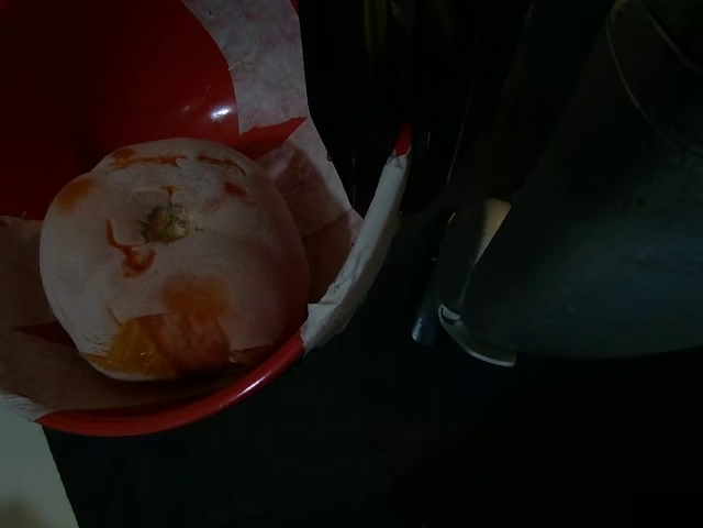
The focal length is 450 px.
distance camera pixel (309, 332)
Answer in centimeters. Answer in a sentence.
The camera sees pixel (309, 332) at a depth of 9.4 centimeters.
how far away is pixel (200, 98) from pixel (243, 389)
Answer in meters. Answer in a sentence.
Going straight from pixel (243, 389) to pixel (200, 98) covers 0.134 meters.
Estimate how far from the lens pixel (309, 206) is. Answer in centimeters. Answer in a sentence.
Relative to the camera, pixel (309, 206) sits at a depth of 14.0 centimeters.
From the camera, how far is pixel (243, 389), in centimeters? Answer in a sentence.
Relative to the camera, pixel (243, 389) sits at a depth of 9.4 centimeters.
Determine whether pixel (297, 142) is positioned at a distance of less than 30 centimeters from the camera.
yes
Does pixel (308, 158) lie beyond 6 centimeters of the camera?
yes
